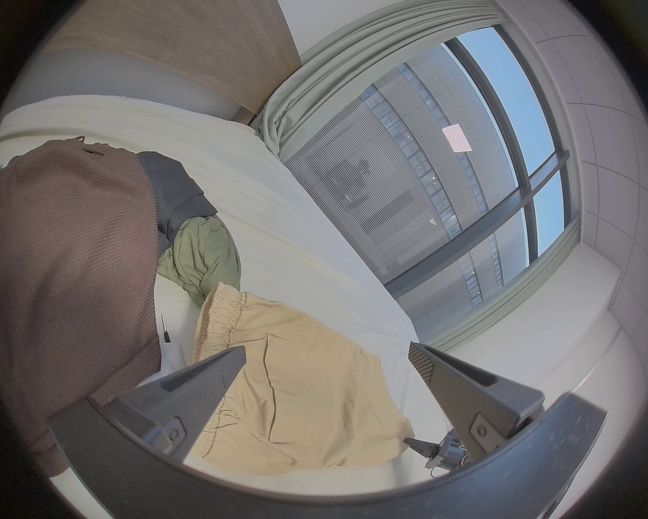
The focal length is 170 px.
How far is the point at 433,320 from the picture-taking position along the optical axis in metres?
1.526

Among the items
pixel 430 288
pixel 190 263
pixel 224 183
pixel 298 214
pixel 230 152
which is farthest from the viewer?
pixel 430 288

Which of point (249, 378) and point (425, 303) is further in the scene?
point (425, 303)

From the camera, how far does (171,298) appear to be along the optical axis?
0.520 ft

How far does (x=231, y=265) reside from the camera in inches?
8.41

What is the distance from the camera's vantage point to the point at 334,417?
19.3cm

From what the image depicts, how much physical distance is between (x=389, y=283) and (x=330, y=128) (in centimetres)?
126.8

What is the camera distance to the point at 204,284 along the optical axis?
18.1cm

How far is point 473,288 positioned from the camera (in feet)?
4.463

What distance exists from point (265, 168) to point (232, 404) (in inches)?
29.16

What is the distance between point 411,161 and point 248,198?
112.7cm

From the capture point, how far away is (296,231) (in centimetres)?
52.8

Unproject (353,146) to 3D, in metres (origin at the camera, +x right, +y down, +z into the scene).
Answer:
(0.181, -0.739, 1.001)

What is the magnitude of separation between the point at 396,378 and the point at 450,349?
5.169 ft

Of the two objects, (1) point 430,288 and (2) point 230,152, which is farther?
(1) point 430,288

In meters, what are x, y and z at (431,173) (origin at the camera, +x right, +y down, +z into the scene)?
(0.750, -0.618, 1.049)

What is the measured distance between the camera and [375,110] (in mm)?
877

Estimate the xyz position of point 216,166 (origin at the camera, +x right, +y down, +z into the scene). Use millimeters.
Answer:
(-267, -231, 350)

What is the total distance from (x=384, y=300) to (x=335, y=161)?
0.940 meters

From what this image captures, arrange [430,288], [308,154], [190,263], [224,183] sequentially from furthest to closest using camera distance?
1. [430,288]
2. [308,154]
3. [224,183]
4. [190,263]

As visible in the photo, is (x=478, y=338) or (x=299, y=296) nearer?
(x=299, y=296)

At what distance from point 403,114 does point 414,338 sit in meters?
1.546

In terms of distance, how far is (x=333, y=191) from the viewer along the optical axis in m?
1.152
